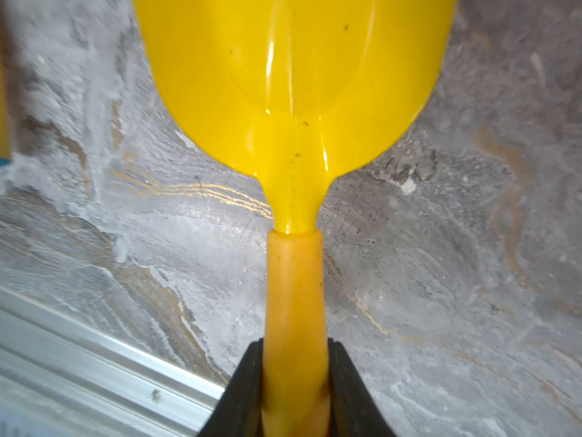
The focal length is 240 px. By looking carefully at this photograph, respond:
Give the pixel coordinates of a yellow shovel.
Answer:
[295,94]

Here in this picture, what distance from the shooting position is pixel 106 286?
153 mm

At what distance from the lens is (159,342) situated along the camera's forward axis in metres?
0.155

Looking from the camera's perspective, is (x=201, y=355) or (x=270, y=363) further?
(x=201, y=355)

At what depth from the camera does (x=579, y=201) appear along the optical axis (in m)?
0.105

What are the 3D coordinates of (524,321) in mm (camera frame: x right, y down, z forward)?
(117, 48, 119)

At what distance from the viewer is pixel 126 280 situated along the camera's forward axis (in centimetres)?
15.0

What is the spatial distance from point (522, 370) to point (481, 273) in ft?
0.182

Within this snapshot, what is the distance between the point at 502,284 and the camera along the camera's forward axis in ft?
0.384

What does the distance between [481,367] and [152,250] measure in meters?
0.190

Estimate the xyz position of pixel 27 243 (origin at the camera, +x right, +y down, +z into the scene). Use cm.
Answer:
(-16.2, 1.4, 15.5)

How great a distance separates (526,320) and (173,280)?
0.188 m

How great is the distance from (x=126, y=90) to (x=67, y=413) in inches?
8.40

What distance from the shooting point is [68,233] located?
149 millimetres

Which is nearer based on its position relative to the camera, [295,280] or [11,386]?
[295,280]

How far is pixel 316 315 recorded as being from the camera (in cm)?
7.0

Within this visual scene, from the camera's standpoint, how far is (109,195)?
0.140 m

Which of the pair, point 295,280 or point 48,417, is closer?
point 295,280
